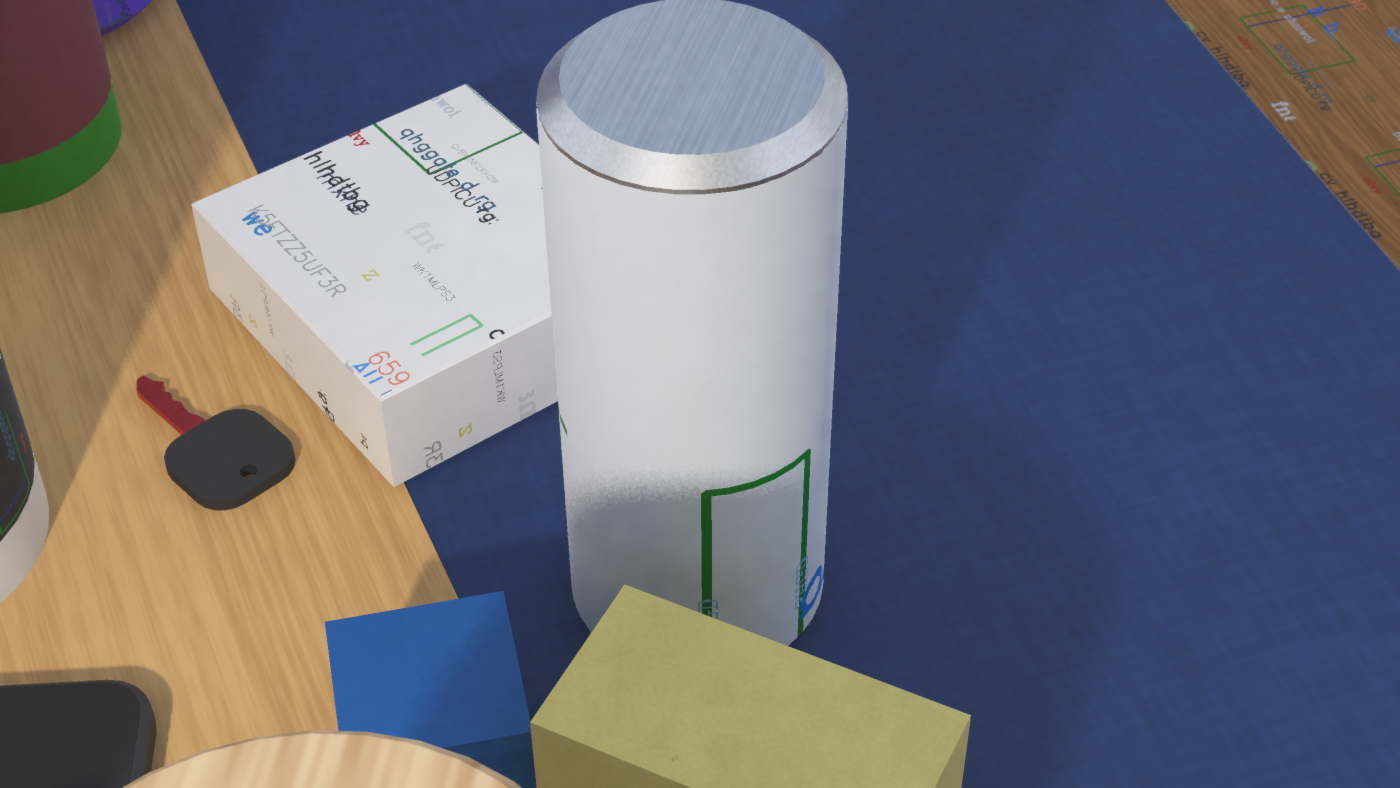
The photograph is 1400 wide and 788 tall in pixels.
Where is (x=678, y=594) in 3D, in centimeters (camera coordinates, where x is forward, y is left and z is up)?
(41.5, 0.4, -3.9)

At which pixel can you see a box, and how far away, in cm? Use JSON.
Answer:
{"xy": [398, 278], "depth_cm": 48.5}

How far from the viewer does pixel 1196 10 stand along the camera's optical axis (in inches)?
87.31

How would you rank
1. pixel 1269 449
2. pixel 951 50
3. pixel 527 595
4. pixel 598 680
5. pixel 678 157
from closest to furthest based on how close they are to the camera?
pixel 678 157 → pixel 598 680 → pixel 527 595 → pixel 1269 449 → pixel 951 50

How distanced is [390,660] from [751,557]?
2.80 inches

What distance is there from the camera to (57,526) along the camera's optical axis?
18.45 inches

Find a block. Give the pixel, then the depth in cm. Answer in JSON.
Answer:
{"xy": [437, 680], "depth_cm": 39.4}

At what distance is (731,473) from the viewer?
0.39 m

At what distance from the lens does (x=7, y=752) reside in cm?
41.5

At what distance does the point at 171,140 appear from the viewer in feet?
1.86

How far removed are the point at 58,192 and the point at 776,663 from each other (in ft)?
0.87

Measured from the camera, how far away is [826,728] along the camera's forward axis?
0.37m

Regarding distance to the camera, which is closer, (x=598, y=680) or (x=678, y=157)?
(x=678, y=157)

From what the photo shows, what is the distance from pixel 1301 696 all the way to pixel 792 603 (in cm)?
10.5

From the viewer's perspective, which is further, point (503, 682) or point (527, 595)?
point (527, 595)

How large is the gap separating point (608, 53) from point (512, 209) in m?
0.14

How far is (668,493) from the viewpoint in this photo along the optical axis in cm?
39.6

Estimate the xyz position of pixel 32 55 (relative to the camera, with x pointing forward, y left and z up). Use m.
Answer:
(0.523, 0.163, 0.083)

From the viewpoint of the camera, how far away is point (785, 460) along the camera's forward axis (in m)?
0.40
